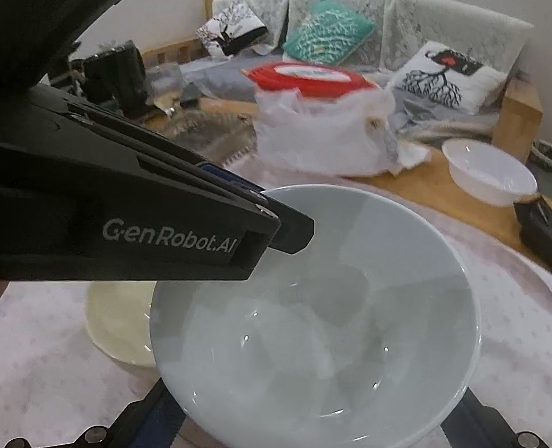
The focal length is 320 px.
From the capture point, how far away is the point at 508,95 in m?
0.658

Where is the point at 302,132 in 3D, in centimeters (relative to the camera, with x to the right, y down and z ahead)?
(2.6, -9.7, 32.5)

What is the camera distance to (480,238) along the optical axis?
270 millimetres

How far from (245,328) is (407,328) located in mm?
69

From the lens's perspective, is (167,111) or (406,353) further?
(167,111)

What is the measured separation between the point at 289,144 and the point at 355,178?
0.288 feet

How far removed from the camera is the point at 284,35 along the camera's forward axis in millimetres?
1558

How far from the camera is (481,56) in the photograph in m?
1.016

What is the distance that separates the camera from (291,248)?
14.5 centimetres

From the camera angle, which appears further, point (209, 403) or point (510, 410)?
point (510, 410)

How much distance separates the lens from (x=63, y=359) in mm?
203

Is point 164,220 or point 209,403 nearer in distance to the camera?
point 164,220

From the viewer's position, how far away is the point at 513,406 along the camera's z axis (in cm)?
14.9

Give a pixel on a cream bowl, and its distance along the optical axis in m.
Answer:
(113,319), 0.173 m

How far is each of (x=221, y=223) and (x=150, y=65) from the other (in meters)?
1.992

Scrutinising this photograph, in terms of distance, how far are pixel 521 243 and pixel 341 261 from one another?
0.908 feet

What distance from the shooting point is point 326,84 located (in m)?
0.344

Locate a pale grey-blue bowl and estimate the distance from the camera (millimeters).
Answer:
[311, 303], 146 millimeters

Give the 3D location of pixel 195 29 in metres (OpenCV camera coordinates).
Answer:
(-0.554, -1.305, 1.790)
